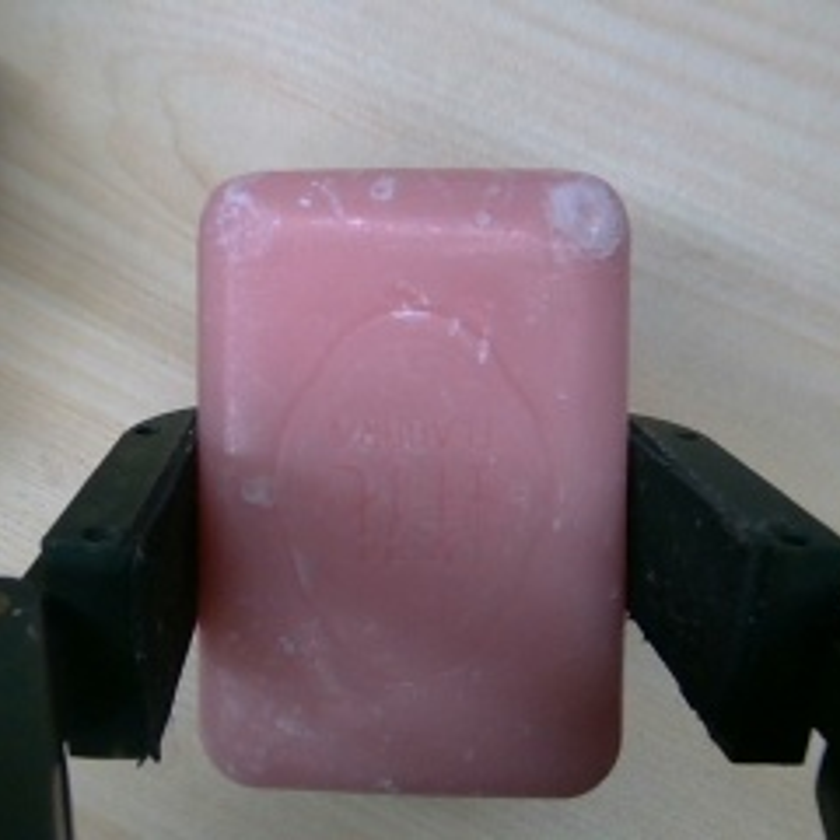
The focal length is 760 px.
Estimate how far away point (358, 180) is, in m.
0.084
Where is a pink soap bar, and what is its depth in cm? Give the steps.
Pixel: (411, 292)
Endpoints: (414, 173), (414, 792)
Span in pixels = 792 − 173 = 619 px
Physical span ≈ 7.0 cm
Depth = focal length × physical span / span in pixels = 760 × 7.0 / 619 = 8.6 cm
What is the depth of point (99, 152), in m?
0.161
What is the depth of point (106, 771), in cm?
16.4
